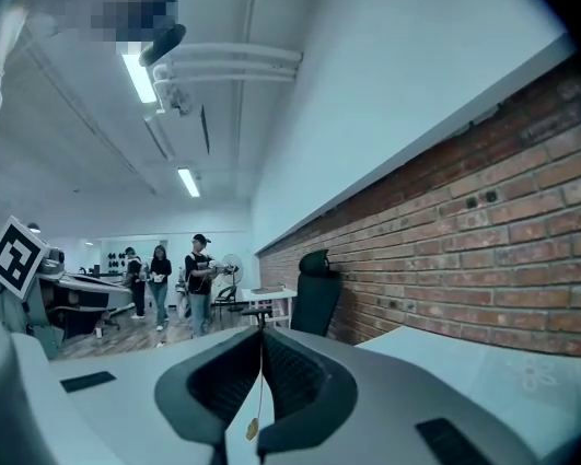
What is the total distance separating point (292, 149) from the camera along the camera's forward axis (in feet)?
5.004

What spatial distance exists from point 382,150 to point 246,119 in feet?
7.387

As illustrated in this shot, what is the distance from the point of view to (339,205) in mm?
1110

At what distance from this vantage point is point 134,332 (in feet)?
5.492

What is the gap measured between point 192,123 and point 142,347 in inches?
117.61

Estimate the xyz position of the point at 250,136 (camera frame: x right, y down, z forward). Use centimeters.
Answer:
(-61.5, -159.0, 246.0)

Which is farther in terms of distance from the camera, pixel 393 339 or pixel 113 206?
pixel 113 206

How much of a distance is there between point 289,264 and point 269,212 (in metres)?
0.856

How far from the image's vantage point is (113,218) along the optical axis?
120.89 inches

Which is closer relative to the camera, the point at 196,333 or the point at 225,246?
the point at 196,333

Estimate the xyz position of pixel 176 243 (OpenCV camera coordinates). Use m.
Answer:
(-2.983, 0.245, 3.697)

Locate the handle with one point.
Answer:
[252,430]

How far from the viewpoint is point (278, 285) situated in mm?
2478

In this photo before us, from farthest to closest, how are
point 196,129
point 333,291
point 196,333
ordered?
point 196,333
point 196,129
point 333,291

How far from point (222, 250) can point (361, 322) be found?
384.4 centimetres

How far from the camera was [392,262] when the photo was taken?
71.2cm

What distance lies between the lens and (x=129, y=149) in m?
2.037

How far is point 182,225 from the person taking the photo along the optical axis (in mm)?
3812
